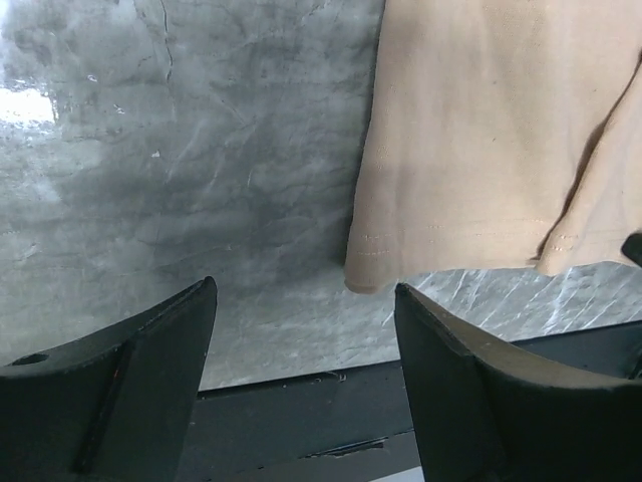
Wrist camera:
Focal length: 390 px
Query: checking depth order, the surface at column 24, row 28 or the surface at column 545, row 33 nearer the camera?
Result: surface at column 24, row 28
Query: From the camera's point of view, which is nearer: the surface at column 111, row 60 or the surface at column 209, row 248?
Result: surface at column 111, row 60
Query: From the camera, how far is the surface at column 465, row 460? Give it in m. Number only.
Result: 0.077
Query: Which of the two, the surface at column 89, row 291 or the surface at column 411, row 225, is further from the camera?
Result: surface at column 411, row 225
Query: Find the distance between the surface at column 465, row 460 and the surface at column 411, row 225. Give it in m. Number only.
Result: 0.111
Query: Quick check: how far is the surface at column 111, row 60 from the surface at column 209, row 248? Give it in m. Number only.
Result: 0.069
